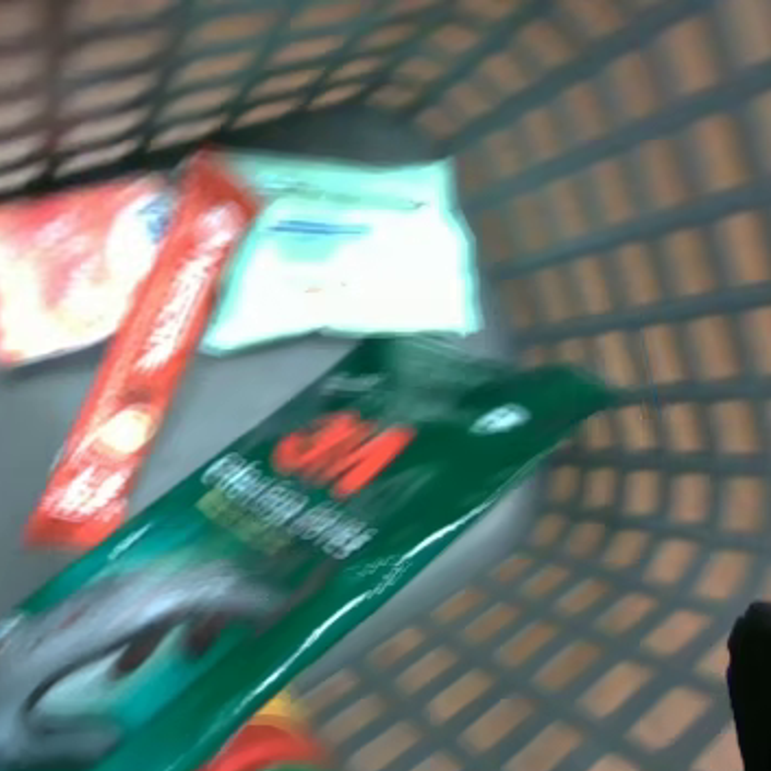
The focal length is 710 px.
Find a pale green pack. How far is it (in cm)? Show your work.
Position in the image: (352, 261)
Edge pixels: (340, 162), (340, 333)
Size in pixels = 333 - 162 = 171 px
Physical size: about 7.3 cm
Depth = focal length * physical size / size in pixels = 710 * 7.3 / 171 = 30.3 cm
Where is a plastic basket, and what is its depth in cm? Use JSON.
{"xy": [761, 167], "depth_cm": 23.1}
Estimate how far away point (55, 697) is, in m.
0.190
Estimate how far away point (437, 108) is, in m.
0.316
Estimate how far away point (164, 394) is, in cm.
27.0
